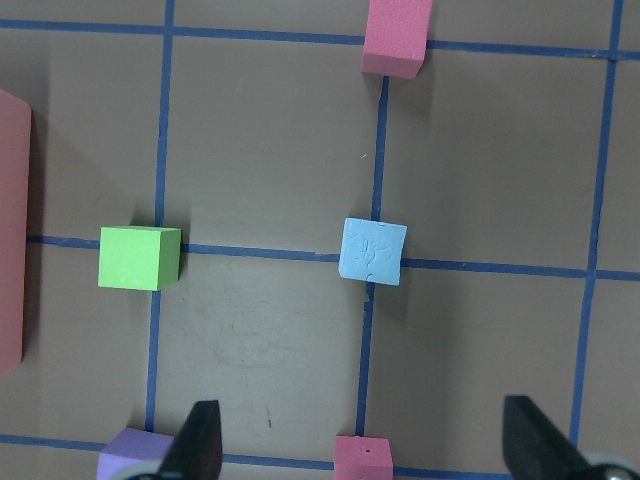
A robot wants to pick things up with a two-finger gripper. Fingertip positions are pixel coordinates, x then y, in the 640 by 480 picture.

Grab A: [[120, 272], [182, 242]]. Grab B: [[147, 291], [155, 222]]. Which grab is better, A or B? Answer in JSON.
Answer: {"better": "B", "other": "finger_hits_object"}

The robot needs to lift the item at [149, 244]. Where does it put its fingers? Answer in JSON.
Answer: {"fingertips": [[135, 294], [149, 218]]}

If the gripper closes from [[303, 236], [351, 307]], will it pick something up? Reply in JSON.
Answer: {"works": false, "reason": "slips"}

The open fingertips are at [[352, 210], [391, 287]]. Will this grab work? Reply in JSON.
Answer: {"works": true}

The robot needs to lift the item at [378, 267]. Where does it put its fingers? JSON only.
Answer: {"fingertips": [[331, 243], [407, 255]]}

